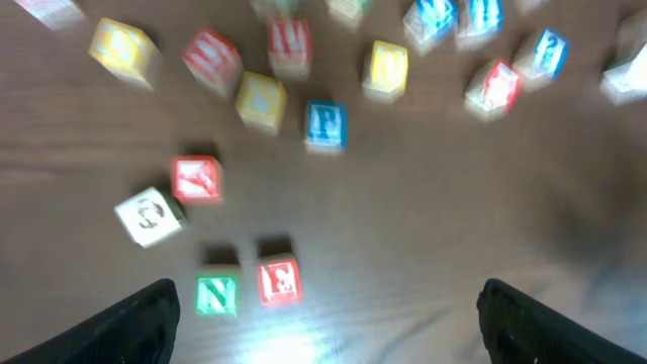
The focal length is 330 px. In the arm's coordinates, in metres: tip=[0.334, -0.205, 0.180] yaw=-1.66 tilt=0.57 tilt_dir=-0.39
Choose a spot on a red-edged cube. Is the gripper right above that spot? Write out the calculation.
Red-edged cube: at (279, 279)
Going straight down, the gripper lands at: (282, 240)
Offset right in the image ≈ -0.004 m
Offset up in the image ≈ -0.026 m
Image right, in the arm's axes = (cos(yaw), sin(yaw)) = (cos(-1.66), sin(-1.66)) = (-0.089, -0.996)
Image up, in the arm's axes = (-sin(yaw), cos(yaw)) = (0.996, -0.089)
Move = offset right * image right + offset up * image up = -0.004 * (-0.089, -0.996) + (-0.026) * (0.996, -0.089) = (-0.026, 0.006) m
Goal = tip + move = (0.334, -0.205) + (-0.026, 0.006) = (0.308, -0.199) m
Length of the move = sqrt((-0.026)^2 + 0.006^2) = 0.027 m
Lined up (within 0.02 m)? 0.027 >= 0.02, so no
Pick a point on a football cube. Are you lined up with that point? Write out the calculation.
Football cube: at (261, 100)
Going straight down, the gripper lands at: (282, 240)
Offset right in the image ≈ -0.021 m
Offset up in the image ≈ 0.108 m
Image right, in the arm's axes = (cos(yaw), sin(yaw)) = (cos(-1.66), sin(-1.66)) = (-0.089, -0.996)
Image up, in the arm's axes = (-sin(yaw), cos(yaw)) = (0.996, -0.089)
Move = offset right * image right + offset up * image up = -0.021 * (-0.089, -0.996) + 0.108 * (0.996, -0.089) = (0.109, 0.011) m
Goal = tip + move = (0.334, -0.205) + (0.109, 0.011) = (0.443, -0.194) m
Length of the move = sqrt(0.109^2 + 0.011^2) = 0.110 m
Lined up (within 0.02 m)? 0.110 >= 0.02, so no
